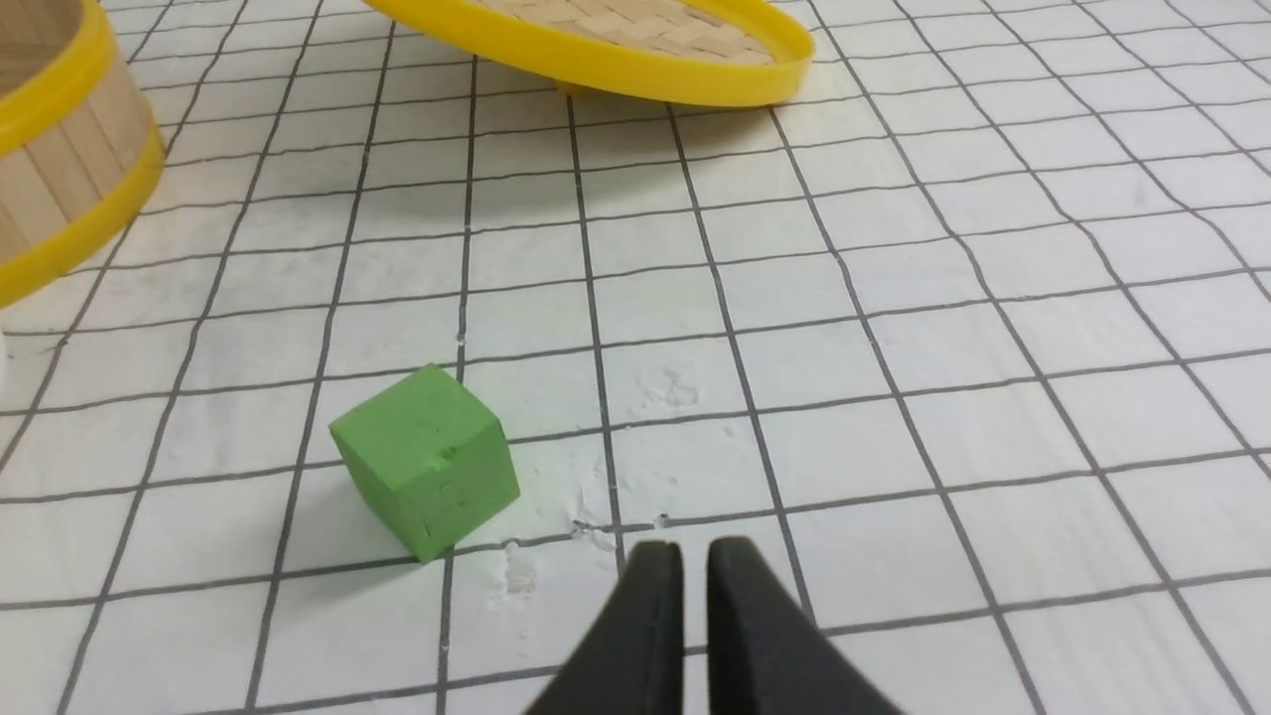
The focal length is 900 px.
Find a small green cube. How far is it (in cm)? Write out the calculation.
Position in the image: (421, 443)
Opposite edges: (385, 390), (476, 527)
Span in the image = sqrt((476 - 385)^2 + (527 - 390)^2) = 164 px
Real span: about 4.6 cm
Distance from the camera = focal length * real span / span in the image = 900 * 4.6 / 164 = 25.2 cm
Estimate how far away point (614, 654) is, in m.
0.086
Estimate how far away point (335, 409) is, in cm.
30.0
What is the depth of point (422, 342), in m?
0.323
